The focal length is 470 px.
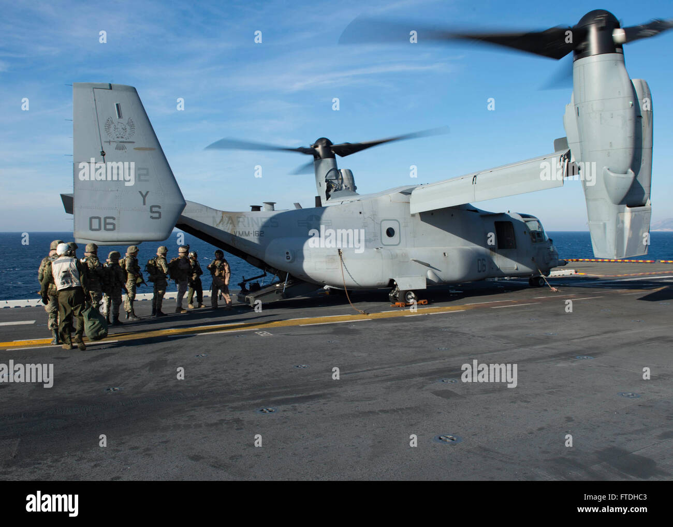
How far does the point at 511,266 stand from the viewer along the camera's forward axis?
60.2 ft

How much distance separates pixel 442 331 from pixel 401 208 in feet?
20.3

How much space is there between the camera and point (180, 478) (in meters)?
4.42

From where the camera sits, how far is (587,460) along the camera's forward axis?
469 centimetres

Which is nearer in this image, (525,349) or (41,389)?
(41,389)

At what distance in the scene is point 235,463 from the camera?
472 centimetres

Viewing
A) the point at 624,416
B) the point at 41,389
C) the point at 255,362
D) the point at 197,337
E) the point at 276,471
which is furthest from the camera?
the point at 197,337

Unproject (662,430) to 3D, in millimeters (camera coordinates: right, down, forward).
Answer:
(3721, 1912, 5379)

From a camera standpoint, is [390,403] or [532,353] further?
[532,353]

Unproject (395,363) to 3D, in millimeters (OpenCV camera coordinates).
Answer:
(1062, 1802, 8516)

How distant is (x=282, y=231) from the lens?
1535cm

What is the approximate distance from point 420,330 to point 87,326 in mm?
7388

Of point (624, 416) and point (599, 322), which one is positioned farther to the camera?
point (599, 322)

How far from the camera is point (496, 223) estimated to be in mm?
18250

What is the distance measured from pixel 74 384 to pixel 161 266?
24.4ft

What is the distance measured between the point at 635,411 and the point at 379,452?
3530mm

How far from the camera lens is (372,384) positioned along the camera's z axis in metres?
7.29

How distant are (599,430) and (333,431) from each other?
121 inches

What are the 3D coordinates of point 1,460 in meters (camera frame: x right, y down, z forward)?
(-3.43, 2.02, 4.82)

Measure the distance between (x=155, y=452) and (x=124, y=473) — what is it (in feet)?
1.51

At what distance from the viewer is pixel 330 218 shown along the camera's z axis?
51.1 feet

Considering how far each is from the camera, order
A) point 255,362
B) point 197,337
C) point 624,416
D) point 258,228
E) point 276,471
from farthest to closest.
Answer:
point 258,228
point 197,337
point 255,362
point 624,416
point 276,471

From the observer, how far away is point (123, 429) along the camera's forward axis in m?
5.66
